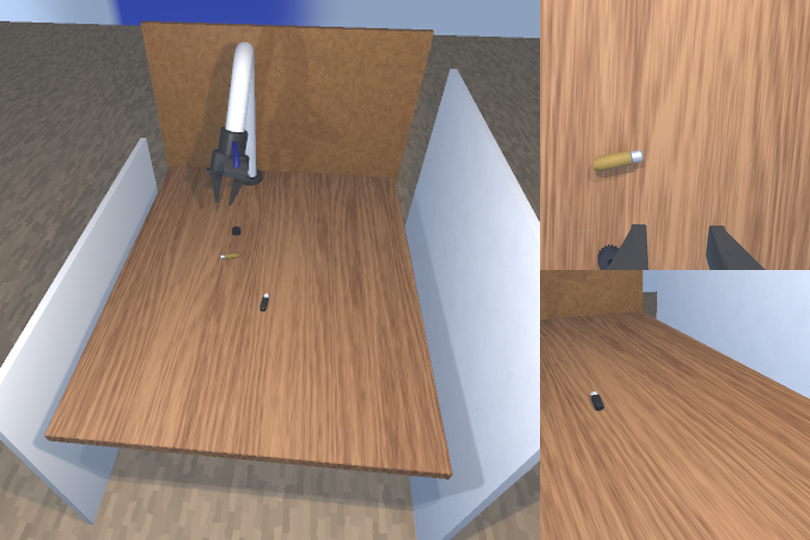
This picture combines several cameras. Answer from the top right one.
Query: Am I to the right of the plug at <617, 160>, meaning I should slide left?
Result: Yes
Query: How much farther forward along the gripper's pointing direction is the plug at <617, 160> than the fingertips? I need it in cm.
Result: 18.1 centimetres
